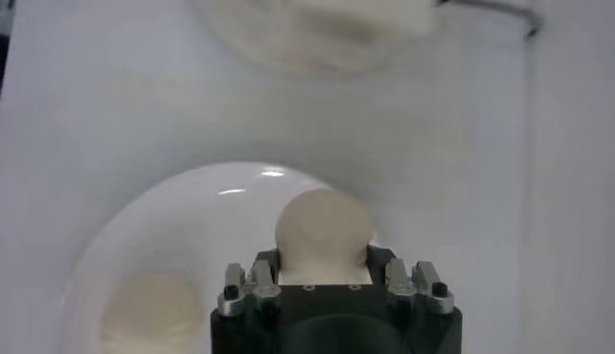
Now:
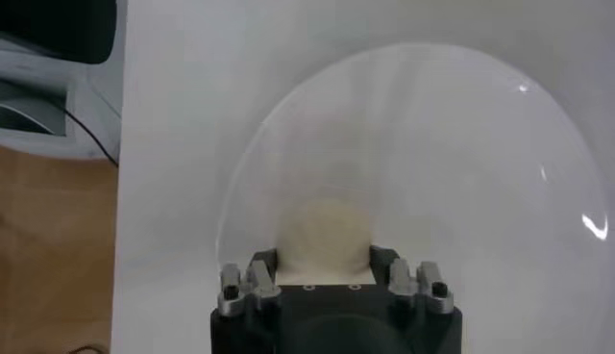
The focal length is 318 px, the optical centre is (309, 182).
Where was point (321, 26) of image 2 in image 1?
[171, 138]
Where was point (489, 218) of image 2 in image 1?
hidden
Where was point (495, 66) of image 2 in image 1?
[302, 177]
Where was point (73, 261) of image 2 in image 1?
out of view
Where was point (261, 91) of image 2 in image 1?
[115, 190]
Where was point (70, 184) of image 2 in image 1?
out of view
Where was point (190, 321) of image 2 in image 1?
out of view
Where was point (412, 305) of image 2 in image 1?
on the gripper
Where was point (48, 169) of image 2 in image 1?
out of view
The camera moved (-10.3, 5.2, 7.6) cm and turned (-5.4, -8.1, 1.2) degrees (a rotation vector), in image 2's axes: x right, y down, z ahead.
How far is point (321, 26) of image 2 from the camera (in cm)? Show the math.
Match in image 1: (171, 138)
Lens distortion: small
Without the rotation = (171, 138) rotated by (5.4, 8.1, -1.2) degrees = (219, 112)
Parallax in x = 219 - 321 = -102 px
Pixels from centre = 219 - 309 = -90 px
Depth = (focal length * move right - pixels from centre * move ahead) / parallax = (318 * (-10.3) - (-90) * 7.6) / (-102) = (-3275.4 - (-684)) / (-102) = -2591.4 / (-102) = 25.4 cm
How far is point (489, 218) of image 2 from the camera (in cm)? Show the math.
Match in image 1: hidden, so can't triangulate
Depth: about 26.5 cm
